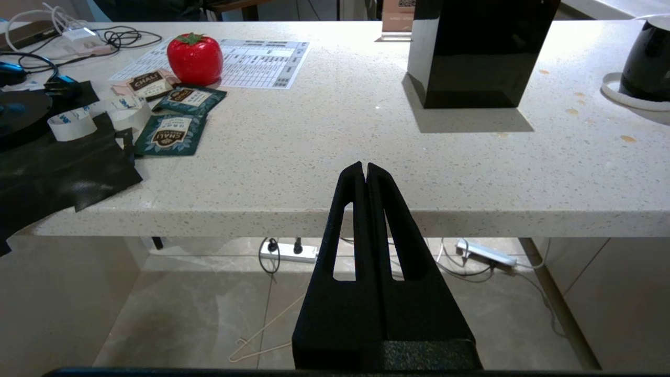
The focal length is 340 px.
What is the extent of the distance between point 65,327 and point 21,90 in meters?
0.892

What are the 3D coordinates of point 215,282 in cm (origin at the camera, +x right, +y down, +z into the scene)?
(-47.0, 34.0, 133.8)

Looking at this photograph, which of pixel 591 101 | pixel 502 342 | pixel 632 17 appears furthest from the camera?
pixel 502 342

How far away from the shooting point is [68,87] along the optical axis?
0.416 metres

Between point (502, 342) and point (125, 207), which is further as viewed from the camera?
point (502, 342)

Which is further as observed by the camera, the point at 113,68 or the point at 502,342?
the point at 502,342

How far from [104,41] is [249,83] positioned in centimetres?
33.7

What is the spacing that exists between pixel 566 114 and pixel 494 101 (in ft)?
0.317

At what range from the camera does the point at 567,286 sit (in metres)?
1.065

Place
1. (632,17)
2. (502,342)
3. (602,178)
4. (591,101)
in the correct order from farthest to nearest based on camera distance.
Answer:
1. (502,342)
2. (632,17)
3. (591,101)
4. (602,178)

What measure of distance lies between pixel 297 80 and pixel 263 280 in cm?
99.1

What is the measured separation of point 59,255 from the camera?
0.975 m

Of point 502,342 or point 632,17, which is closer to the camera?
point 632,17

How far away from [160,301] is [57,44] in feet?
3.231

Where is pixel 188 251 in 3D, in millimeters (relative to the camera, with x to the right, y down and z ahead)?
(-625, 235, 1447)

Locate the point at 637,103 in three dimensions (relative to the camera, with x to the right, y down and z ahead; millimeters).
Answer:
(412, -127, 461)

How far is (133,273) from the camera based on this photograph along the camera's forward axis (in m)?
1.326

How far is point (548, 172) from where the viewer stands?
0.351 m

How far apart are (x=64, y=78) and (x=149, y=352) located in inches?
41.68

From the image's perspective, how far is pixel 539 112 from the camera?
45.5cm

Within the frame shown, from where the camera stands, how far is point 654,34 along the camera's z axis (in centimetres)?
42.2

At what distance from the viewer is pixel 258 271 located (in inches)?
53.40

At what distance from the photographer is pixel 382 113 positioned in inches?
17.24
